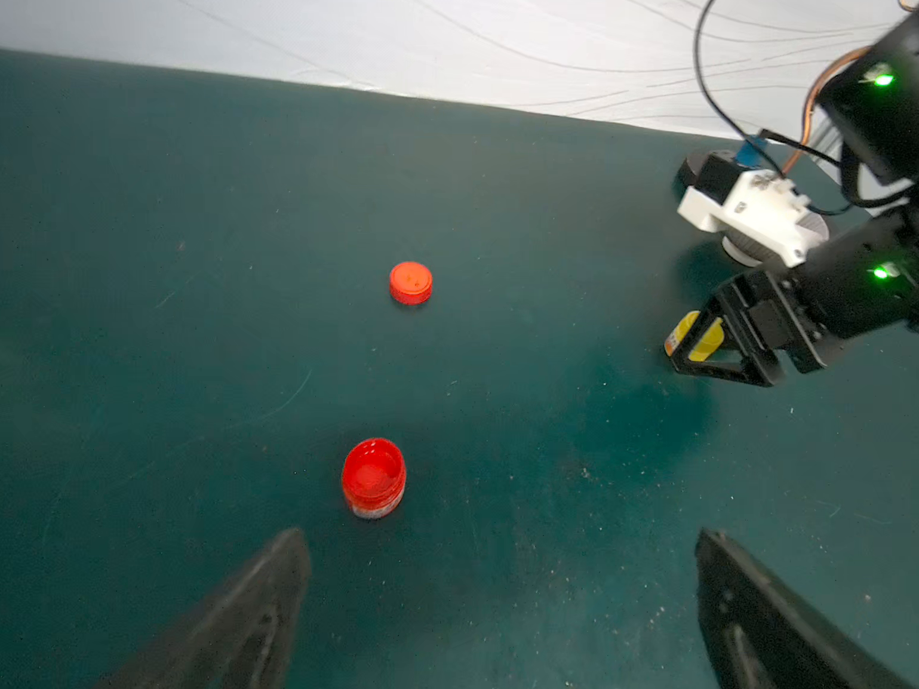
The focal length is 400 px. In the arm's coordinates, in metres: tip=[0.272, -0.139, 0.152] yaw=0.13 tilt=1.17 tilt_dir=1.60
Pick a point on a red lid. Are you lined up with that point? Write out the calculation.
Red lid: at (372, 469)
Going straight down, the gripper lands at: (438, 622)
Gap right in the image ≈ -0.044 m
Gap up in the image ≈ 0.059 m
Image right, in the arm's axes = (cos(yaw), sin(yaw)) = (cos(0.13), sin(0.13)) = (0.992, 0.130)
Image up, in the arm's axes = (-sin(yaw), cos(yaw)) = (-0.130, 0.992)
Move = gap right × image right + gap up × image up = -0.044 × (0.992, 0.130) + 0.059 × (-0.130, 0.992) = (-0.051, 0.053) m
New position = tip + move = (0.272, -0.139) + (-0.051, 0.053) = (0.221, -0.086) m
Length of the move = √((-0.051)² + 0.053²) = 0.074 m
Lined up (within 0.02 m)? 0.074 ≥ 0.02, so no
